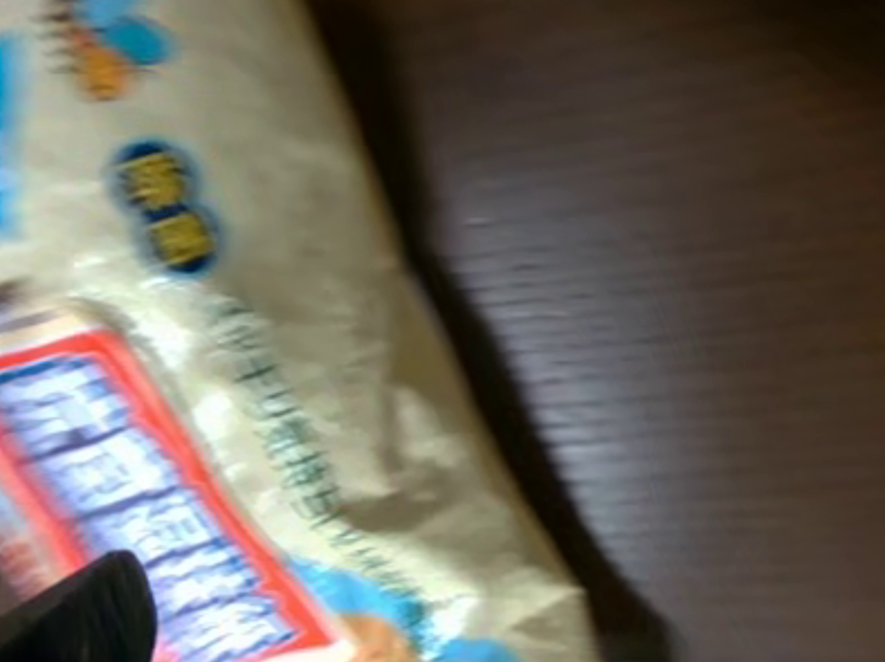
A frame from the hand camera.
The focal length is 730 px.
quick check: the packet near 104,288 left or right of the tool tip Left
In the approach direction, what's the distance between the fingertips and the packet near 104,288 (cm)? Approximately 3.6 cm
How much do I need to move up or down, in my own frame, to center the gripper on the packet near 104,288 (cm)? Up 2.9 cm
